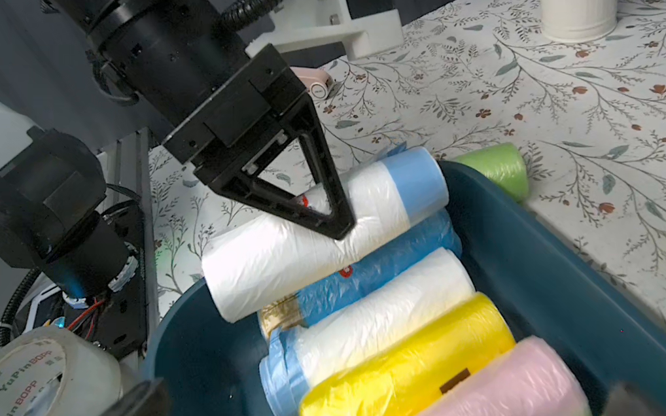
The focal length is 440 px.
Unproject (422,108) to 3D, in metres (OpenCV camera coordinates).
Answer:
(0.108, -0.112, 0.509)

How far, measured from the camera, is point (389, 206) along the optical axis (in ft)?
0.84

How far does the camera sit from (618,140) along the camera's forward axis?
36.9cm

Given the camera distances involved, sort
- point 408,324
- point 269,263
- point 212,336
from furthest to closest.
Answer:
point 212,336 → point 408,324 → point 269,263

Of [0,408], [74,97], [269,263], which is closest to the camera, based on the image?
[269,263]

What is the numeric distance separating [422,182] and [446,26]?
47.0cm

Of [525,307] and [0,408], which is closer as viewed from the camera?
[525,307]

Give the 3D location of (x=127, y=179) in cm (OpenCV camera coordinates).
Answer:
(-26.8, -4.0, 62.7)

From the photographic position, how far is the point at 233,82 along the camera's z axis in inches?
7.80

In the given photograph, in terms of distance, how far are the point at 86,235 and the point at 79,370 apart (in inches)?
5.00

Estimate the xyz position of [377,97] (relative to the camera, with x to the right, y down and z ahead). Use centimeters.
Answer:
(5.9, -13.5, 55.6)

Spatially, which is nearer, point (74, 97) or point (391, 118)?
point (391, 118)

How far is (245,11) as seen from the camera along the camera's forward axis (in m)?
0.22

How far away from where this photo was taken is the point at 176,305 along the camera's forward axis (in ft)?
1.04

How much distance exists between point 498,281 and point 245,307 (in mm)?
178

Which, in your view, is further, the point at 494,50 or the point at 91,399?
the point at 494,50

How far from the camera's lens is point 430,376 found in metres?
0.25

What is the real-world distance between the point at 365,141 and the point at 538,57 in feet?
0.78

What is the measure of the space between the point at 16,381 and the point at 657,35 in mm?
684

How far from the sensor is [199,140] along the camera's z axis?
201mm

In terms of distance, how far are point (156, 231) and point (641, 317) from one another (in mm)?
463

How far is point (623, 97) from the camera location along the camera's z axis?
1.328ft

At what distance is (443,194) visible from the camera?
0.26 metres
